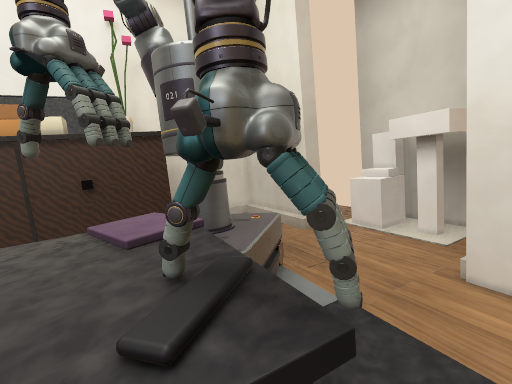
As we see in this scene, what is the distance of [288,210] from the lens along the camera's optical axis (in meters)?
2.40

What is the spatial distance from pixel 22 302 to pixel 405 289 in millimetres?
1227

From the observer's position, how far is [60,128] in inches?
61.96

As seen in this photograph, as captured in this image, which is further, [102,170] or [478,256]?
[102,170]

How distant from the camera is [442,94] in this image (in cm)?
176.9

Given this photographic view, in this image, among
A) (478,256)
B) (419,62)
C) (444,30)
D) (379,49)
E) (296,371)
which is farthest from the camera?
(379,49)

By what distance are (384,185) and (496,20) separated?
1.12 m

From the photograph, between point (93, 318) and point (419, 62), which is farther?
point (419, 62)

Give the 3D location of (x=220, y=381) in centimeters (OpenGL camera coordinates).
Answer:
(-2.6, -14.0, -19.0)

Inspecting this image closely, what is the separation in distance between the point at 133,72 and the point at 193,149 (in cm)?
264.1

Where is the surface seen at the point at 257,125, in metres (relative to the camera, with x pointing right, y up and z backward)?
(0.001, 0.063, -0.245)

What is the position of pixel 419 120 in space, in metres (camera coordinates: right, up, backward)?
(0.986, 0.431, -1.546)

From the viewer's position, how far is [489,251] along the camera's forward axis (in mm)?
1006

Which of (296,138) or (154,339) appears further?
(296,138)

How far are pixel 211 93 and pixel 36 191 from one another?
1801 millimetres

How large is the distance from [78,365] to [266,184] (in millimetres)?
2504

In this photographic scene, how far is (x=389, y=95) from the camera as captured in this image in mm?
2104

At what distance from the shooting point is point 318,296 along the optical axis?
3.456 feet

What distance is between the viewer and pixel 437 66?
5.813ft

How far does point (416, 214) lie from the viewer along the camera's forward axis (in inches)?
80.61

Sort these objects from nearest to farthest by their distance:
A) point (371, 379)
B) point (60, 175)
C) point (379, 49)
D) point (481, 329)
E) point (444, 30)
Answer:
point (371, 379) < point (481, 329) < point (60, 175) < point (444, 30) < point (379, 49)

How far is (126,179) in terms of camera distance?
1746mm

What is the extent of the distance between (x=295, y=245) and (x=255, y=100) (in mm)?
1575
